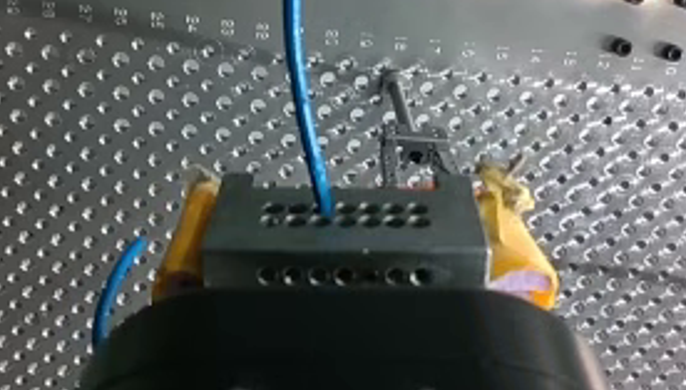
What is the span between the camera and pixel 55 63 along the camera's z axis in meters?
0.454

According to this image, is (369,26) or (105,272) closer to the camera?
(369,26)

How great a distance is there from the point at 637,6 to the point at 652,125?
7.7cm

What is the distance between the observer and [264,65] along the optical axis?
17.92 inches

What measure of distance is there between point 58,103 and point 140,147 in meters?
0.056

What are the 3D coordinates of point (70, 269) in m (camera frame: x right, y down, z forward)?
(-0.183, 0.050, 0.506)

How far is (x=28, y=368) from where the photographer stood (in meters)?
0.537

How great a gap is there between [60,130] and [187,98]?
83mm

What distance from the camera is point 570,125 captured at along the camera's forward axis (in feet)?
1.541

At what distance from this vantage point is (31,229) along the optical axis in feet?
1.622

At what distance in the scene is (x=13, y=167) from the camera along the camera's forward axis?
47.8 cm

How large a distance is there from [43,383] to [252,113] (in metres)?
0.255

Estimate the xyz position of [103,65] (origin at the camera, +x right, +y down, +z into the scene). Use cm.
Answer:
(-14.5, -7.8, 45.4)

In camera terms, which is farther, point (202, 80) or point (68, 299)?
point (68, 299)

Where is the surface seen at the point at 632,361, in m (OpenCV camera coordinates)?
(0.207, 0.119, 0.538)

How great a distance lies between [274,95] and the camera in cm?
46.3

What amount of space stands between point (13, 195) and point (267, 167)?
0.539 feet

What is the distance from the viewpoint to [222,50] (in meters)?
0.452

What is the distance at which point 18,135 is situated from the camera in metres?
0.471

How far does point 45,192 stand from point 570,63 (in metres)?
0.341
